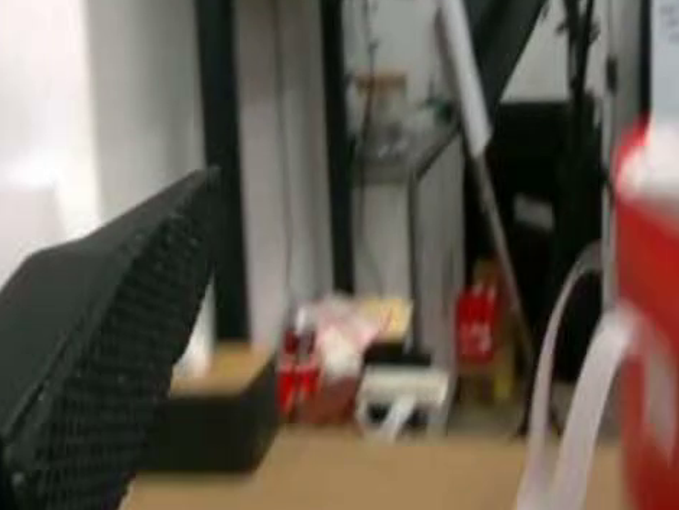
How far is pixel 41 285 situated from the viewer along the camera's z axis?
0.09 metres

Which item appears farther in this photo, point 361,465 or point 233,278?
point 233,278

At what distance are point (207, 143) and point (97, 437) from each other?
2.961 feet

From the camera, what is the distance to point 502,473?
747 millimetres

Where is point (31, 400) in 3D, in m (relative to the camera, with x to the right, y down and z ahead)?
(-0.031, 0.011, 0.078)

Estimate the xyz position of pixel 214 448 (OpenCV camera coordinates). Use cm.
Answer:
(-12.5, 14.9, 77.8)

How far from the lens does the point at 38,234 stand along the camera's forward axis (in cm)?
85.9

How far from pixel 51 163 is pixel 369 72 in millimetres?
1774

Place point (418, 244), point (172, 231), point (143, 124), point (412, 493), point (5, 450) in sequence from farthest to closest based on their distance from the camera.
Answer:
point (418, 244)
point (143, 124)
point (412, 493)
point (172, 231)
point (5, 450)

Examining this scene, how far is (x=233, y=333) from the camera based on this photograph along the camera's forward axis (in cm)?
104.2

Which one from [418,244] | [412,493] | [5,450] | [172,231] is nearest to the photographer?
[5,450]

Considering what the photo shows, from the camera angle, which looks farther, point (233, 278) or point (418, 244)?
point (418, 244)

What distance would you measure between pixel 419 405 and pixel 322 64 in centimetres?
53.6

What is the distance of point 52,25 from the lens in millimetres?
825

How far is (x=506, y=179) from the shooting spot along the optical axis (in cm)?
262.1

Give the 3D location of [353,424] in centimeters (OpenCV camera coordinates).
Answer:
(2.8, 20.5, 118.2)

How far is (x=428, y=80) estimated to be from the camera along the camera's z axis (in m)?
2.59

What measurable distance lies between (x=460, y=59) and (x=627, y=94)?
56.95 inches

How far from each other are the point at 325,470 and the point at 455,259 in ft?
6.23

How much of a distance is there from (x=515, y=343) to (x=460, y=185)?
20.08 inches

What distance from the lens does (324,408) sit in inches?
45.72

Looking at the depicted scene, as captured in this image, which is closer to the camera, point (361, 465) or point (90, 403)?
point (90, 403)

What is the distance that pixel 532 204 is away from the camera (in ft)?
8.39
